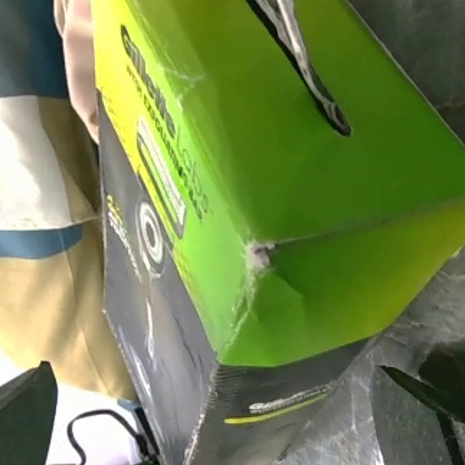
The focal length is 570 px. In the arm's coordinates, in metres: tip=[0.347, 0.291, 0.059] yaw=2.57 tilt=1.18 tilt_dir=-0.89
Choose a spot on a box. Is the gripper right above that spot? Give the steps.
Box: at (291, 192)
Spot straight below the gripper: (213, 379)
Error right in the picture ~ 0.026 m
Error up in the picture ~ 0.062 m
Picture right, in the arm's axes = (cos(yaw), sin(yaw)) = (cos(2.57), sin(2.57)) = (-0.841, 0.541)
Picture up, in the arm's axes = (-sin(yaw), cos(yaw)) = (-0.541, -0.841)
Move = error right * picture right + error up * picture up = 0.026 * (-0.841, 0.541) + 0.062 * (-0.541, -0.841) = (-0.055, -0.038) m
Target = tip + move = (0.347, 0.291) + (-0.055, -0.038) = (0.292, 0.253) m
Length of the move = sqrt((-0.055)**2 + (-0.038)**2) = 0.067 m
Lined up (within 0.02 m)? 0.067 >= 0.02, so no
